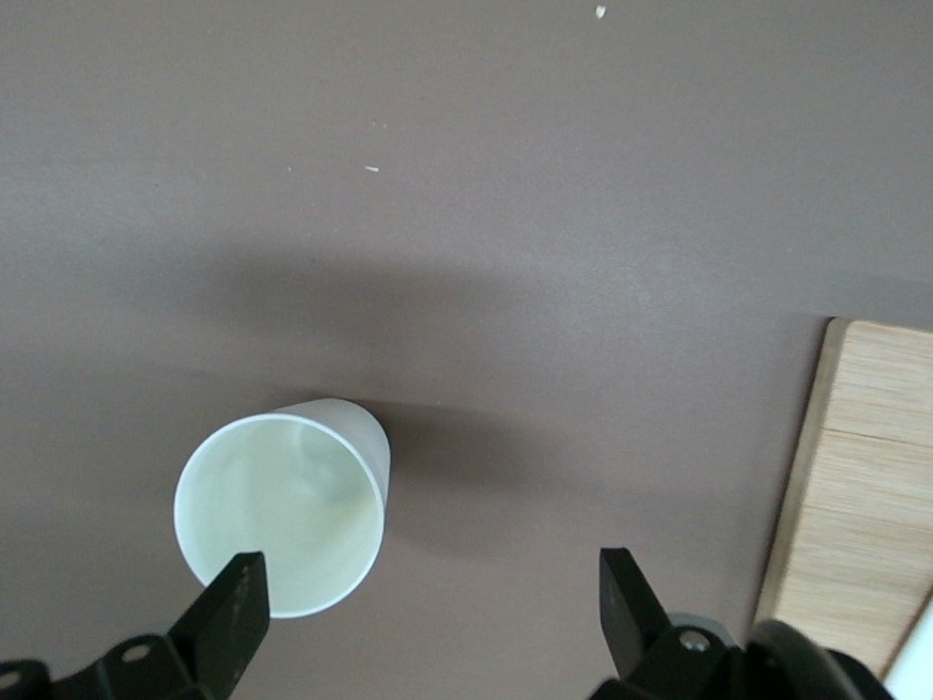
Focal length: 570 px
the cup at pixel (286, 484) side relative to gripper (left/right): Left.
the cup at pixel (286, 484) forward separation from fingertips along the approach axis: 10.9 cm.
